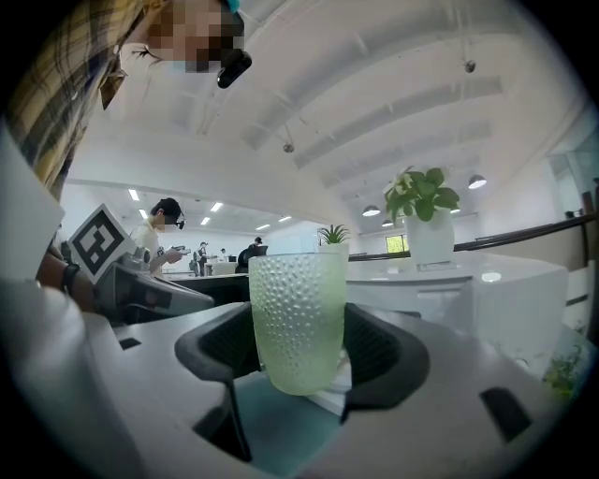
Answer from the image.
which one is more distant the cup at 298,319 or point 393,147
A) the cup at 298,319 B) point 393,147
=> B) point 393,147
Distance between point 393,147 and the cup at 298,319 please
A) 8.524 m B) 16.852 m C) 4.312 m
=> C) 4.312 m
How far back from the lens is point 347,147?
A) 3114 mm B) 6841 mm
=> A) 3114 mm
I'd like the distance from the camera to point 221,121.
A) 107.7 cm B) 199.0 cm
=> B) 199.0 cm
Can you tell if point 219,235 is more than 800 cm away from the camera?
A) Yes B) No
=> B) No
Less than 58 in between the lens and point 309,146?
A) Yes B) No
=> B) No
